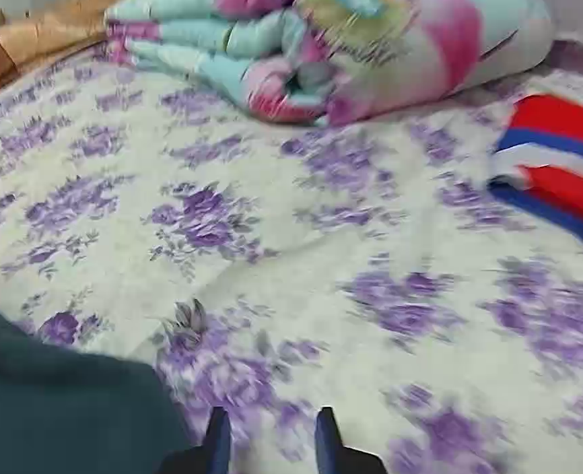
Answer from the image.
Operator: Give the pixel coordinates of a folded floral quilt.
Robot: (338, 40)
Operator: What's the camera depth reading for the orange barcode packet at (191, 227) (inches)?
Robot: I'd need a view that shows the orange barcode packet, and this one doesn't.
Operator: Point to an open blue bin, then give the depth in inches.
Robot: I don't see an open blue bin.
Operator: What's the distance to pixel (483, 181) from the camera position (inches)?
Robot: 10.4 in
